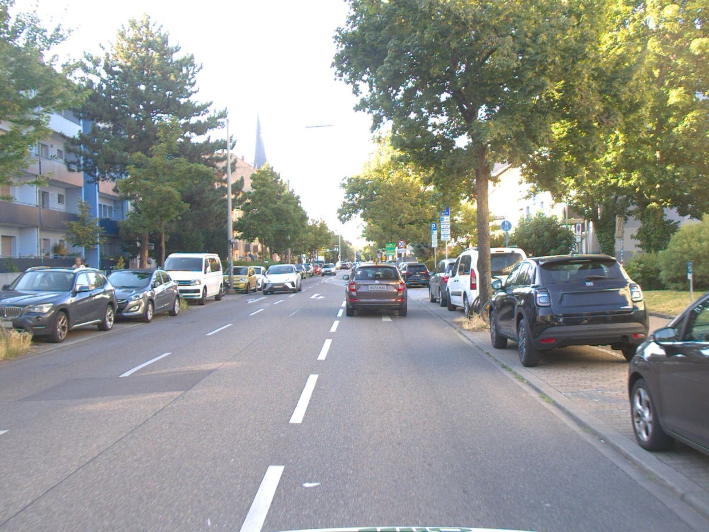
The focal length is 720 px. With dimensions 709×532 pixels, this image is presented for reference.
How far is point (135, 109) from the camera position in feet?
127

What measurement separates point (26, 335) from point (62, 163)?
35353mm

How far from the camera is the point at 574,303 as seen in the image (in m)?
9.81

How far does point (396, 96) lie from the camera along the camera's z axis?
17.2 meters

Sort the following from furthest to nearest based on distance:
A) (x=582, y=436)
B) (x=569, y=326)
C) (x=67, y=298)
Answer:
(x=67, y=298)
(x=569, y=326)
(x=582, y=436)

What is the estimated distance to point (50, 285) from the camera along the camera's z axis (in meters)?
17.6

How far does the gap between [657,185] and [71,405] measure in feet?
93.8

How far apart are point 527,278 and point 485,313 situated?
18.7 feet

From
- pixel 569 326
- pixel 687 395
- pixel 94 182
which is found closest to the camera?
pixel 687 395

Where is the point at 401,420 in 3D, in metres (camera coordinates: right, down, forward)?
(0.46, 1.44, 7.01)

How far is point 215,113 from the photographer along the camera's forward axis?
144 ft

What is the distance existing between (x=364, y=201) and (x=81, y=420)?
52.6 m

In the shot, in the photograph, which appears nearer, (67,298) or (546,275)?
(546,275)

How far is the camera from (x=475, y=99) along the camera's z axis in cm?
1605

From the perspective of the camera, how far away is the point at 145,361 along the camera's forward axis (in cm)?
1180

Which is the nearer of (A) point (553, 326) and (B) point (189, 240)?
(A) point (553, 326)

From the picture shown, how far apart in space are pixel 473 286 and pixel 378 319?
8.74 feet

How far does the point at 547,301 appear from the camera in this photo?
9876 millimetres

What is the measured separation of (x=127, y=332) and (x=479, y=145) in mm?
9622

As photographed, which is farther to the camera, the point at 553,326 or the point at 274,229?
the point at 274,229

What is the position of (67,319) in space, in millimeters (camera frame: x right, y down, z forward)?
(-6321, 1121, 15964)

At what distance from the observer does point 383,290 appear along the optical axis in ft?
62.6

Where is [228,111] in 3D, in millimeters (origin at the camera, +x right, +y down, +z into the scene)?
(-7995, -9390, 45861)
